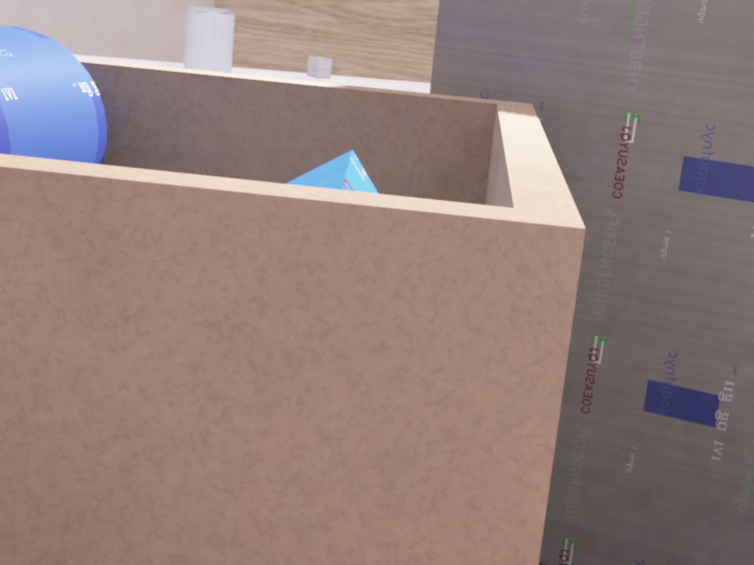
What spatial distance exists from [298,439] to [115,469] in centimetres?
3.5

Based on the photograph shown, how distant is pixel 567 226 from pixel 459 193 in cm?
19.1

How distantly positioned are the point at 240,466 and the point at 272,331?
0.087 feet

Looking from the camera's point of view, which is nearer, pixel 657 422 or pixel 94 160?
pixel 94 160

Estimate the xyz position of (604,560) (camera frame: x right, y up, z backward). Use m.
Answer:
(0.082, -0.101, -0.434)

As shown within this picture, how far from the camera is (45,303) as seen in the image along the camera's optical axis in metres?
0.213

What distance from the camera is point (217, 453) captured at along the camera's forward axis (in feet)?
0.715

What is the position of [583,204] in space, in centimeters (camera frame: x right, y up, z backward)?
(7.1, 2.7, -41.1)

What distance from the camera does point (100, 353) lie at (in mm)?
215

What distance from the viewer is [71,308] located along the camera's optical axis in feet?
0.700

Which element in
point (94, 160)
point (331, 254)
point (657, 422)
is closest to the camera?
point (331, 254)

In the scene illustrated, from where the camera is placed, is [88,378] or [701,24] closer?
[88,378]

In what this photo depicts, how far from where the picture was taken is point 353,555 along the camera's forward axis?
221 mm

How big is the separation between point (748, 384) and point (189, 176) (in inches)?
9.79

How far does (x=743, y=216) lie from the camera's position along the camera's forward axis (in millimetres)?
389

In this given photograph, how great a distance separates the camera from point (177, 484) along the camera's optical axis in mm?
220

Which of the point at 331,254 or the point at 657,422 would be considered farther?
the point at 657,422

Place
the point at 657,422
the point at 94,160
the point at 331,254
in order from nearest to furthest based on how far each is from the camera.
the point at 331,254 < the point at 94,160 < the point at 657,422

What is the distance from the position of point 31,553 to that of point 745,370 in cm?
25.6

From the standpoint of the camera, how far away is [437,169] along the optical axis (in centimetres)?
39.1

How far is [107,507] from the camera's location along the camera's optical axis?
0.730ft

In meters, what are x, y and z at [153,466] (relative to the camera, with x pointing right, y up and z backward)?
(-0.041, -0.034, -0.220)

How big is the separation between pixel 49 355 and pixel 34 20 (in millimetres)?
3083
